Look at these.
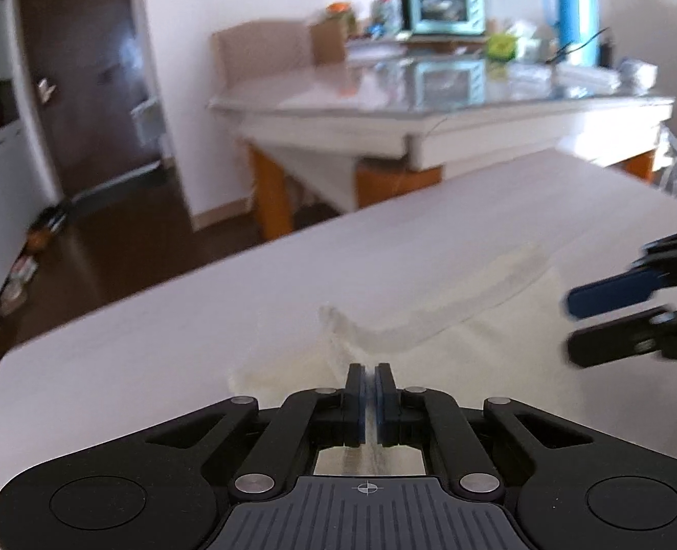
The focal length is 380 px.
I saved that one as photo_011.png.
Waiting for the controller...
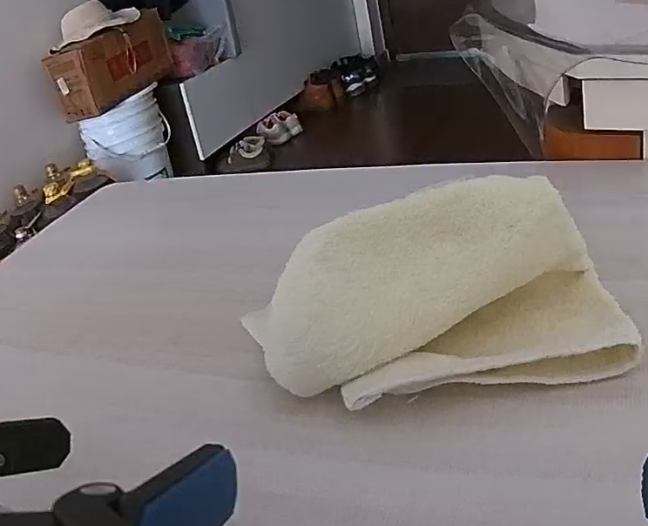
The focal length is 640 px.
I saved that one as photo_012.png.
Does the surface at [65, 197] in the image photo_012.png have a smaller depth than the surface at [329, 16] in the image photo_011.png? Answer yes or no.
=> No.
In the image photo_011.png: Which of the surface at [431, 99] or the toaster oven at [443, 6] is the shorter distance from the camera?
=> surface at [431, 99]
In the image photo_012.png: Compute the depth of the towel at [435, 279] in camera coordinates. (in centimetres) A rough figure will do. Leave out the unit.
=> 28
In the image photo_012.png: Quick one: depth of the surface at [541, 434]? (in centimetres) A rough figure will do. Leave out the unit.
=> 25
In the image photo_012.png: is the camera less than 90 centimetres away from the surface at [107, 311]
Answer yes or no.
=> Yes.
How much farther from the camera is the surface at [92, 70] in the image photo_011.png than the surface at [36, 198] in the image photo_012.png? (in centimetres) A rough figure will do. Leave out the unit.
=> 39
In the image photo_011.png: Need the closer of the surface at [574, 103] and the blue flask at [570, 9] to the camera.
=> surface at [574, 103]
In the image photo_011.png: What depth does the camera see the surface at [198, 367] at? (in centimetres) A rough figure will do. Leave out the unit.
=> 25
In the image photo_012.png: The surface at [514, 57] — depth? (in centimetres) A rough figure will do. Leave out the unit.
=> 53
